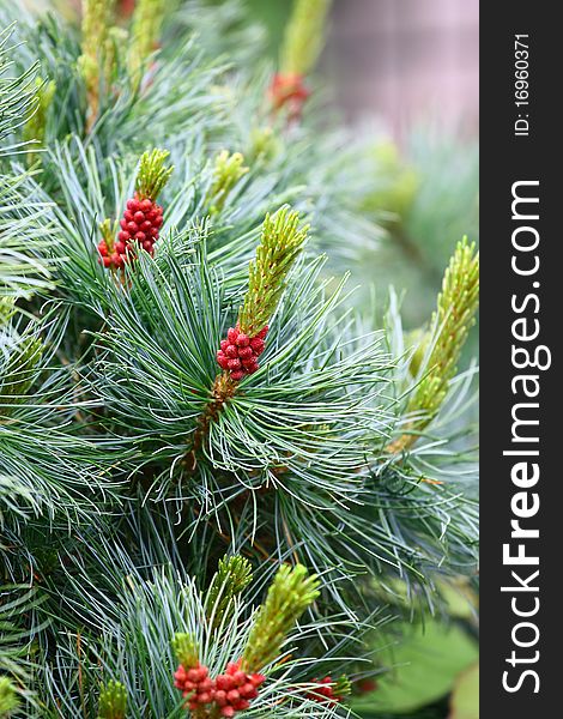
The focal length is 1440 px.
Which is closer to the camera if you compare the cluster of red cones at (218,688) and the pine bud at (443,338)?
the cluster of red cones
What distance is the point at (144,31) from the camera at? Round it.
76 centimetres
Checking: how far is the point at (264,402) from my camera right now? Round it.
59 centimetres
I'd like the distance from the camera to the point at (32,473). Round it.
57 centimetres
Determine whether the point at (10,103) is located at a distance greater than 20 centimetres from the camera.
yes
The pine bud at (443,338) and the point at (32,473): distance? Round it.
21 centimetres
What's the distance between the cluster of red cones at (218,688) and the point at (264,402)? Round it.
12 centimetres
